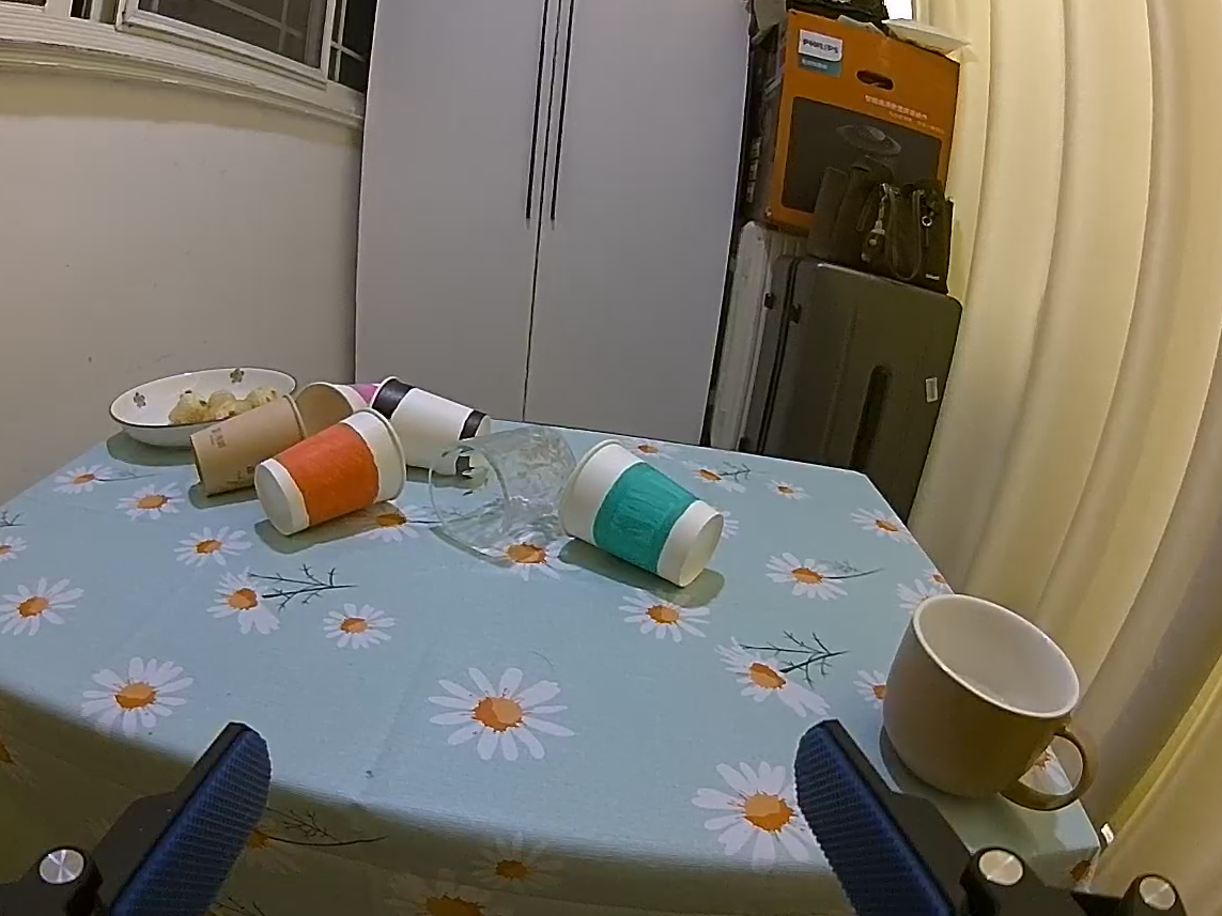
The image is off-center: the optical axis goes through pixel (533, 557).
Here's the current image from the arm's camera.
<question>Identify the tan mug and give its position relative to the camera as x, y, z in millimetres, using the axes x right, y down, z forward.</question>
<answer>196, 78, 229</answer>
